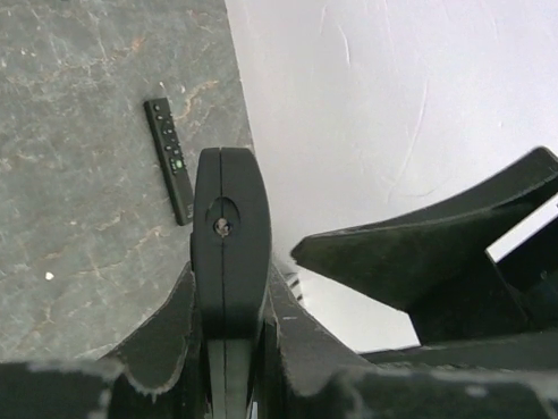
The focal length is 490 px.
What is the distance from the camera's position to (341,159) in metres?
0.835

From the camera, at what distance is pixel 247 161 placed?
3.49 inches

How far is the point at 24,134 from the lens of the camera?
396 millimetres

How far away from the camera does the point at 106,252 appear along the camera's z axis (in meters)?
0.467

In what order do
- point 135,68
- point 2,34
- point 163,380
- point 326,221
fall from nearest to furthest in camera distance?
point 163,380 → point 2,34 → point 135,68 → point 326,221

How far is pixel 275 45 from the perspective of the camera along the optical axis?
2.755 feet

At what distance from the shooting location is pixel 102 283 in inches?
18.00

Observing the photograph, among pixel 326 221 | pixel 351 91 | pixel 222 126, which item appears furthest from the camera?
pixel 326 221

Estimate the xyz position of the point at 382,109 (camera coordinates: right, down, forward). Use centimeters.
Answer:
(16.4, -16.0, 79.7)

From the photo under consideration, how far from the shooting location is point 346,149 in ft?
2.723

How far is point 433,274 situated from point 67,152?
0.346 m

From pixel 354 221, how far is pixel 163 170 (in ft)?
1.285

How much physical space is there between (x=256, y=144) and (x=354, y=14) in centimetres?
26.9

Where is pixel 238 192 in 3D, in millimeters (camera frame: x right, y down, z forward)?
(-7, -3, 87)

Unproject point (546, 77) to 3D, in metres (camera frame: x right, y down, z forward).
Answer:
(0.372, -0.184, 0.709)

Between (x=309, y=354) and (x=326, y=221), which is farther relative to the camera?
(x=326, y=221)

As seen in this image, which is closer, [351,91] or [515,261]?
[515,261]

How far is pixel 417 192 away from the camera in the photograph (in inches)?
31.59

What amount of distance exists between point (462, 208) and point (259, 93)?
26.83 inches

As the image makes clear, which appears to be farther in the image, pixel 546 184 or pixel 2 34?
pixel 2 34

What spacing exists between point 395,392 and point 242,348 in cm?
6.5

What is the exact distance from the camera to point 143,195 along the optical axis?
531 mm

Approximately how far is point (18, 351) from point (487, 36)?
2.347ft
